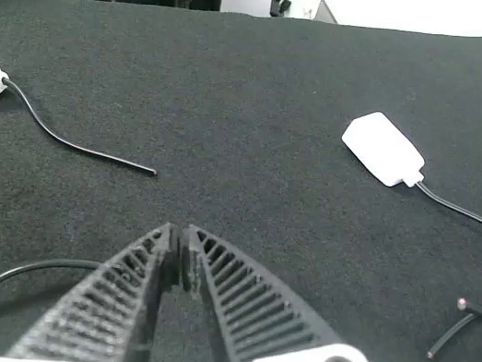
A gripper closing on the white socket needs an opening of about 34 mm.
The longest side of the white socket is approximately 56 mm.
